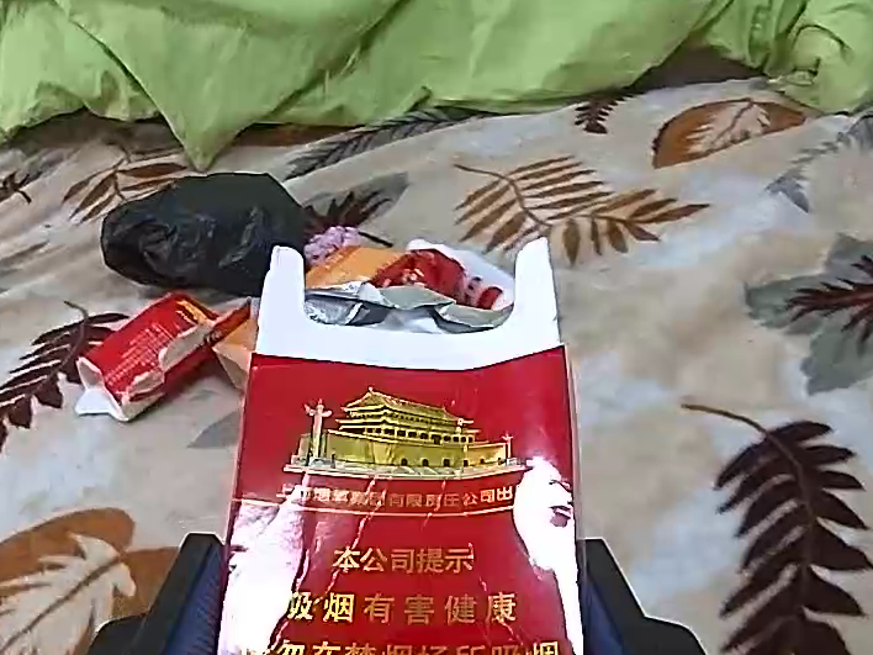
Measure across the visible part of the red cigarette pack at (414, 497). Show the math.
Physical size ≈ 5.3 cm
Edges: (230, 507), (574, 490)
Apparent size = √((574 − 230)² + (507 − 490)²) = 344 px
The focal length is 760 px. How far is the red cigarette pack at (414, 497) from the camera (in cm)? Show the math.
Distance = focal length × physical size ÷ apparent size = 760 × 5.3 ÷ 344 = 11.7 cm
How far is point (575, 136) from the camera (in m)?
0.564
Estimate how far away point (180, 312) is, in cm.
40.9
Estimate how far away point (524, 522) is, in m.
0.111
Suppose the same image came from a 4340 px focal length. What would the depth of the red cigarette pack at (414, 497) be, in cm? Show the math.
Distance = focal length × physical size ÷ apparent size = 4340 × 5.3 ÷ 344 = 66.9 cm
